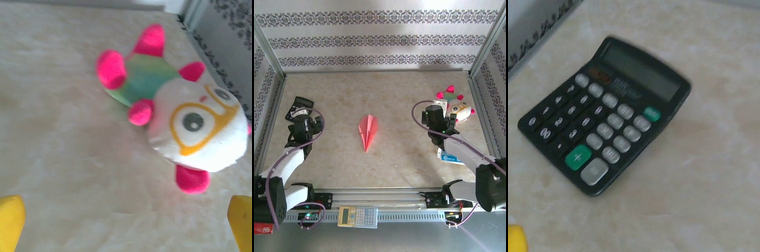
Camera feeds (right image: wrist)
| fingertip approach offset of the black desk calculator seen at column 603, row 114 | 0.160 m |
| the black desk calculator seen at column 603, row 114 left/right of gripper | Left |
